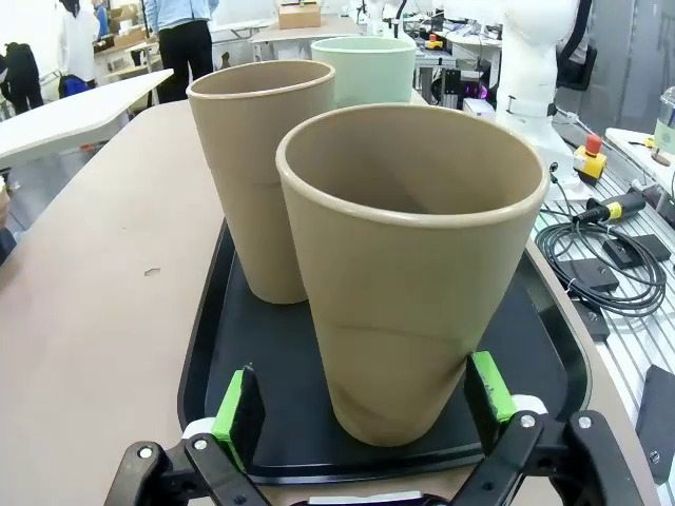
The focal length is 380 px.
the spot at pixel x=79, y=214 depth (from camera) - 40 centimeters.
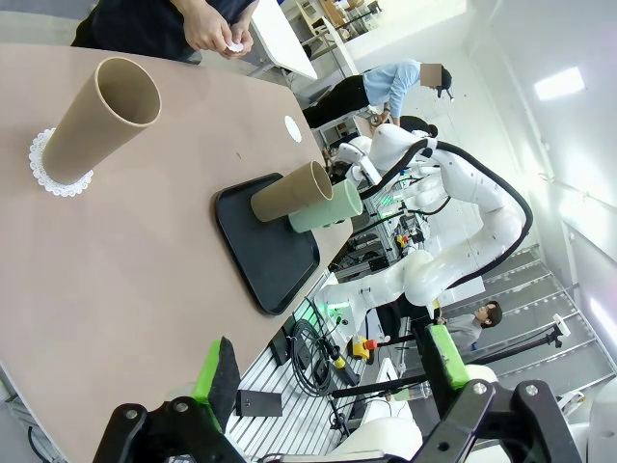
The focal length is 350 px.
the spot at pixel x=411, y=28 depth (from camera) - 365 centimeters.
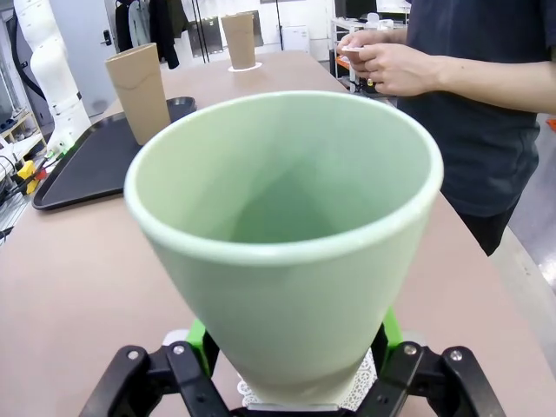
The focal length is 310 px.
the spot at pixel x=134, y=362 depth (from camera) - 9 centimeters.
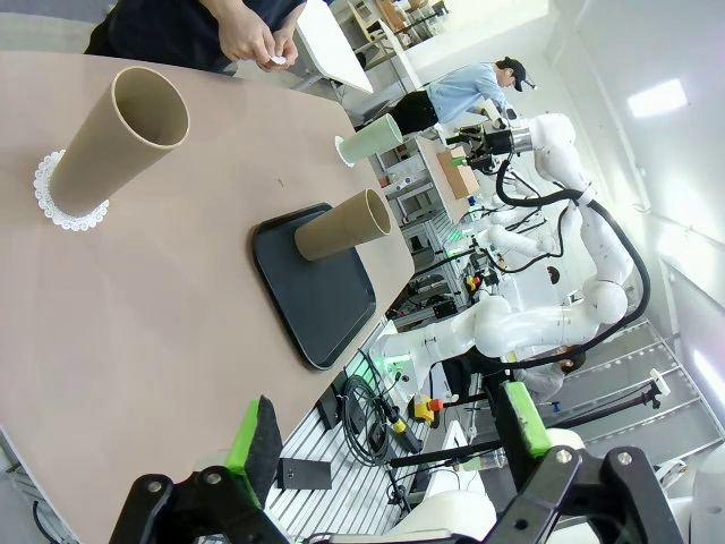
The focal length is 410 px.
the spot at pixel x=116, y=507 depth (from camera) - 29 centimeters.
